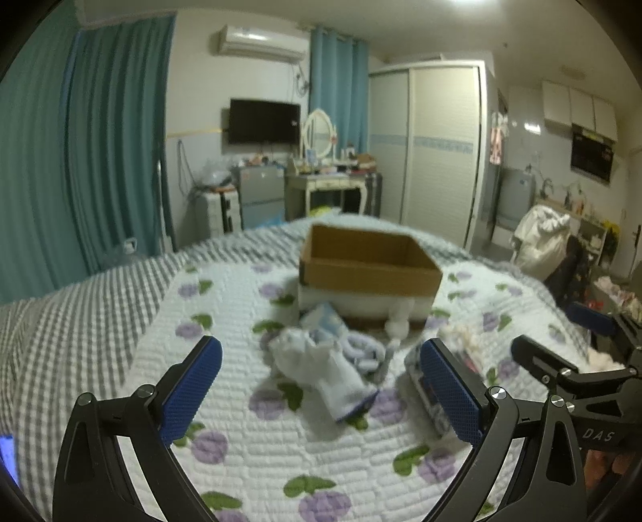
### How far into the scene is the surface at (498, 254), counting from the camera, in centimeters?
I'd say 243.7 cm.

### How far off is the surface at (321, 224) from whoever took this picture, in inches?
About 19.6 in from the camera.

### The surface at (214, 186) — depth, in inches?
65.9 in from the camera.

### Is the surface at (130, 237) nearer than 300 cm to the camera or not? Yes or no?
yes

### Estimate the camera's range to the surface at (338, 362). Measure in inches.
Close to 10.0 in.

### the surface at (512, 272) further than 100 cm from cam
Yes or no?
no

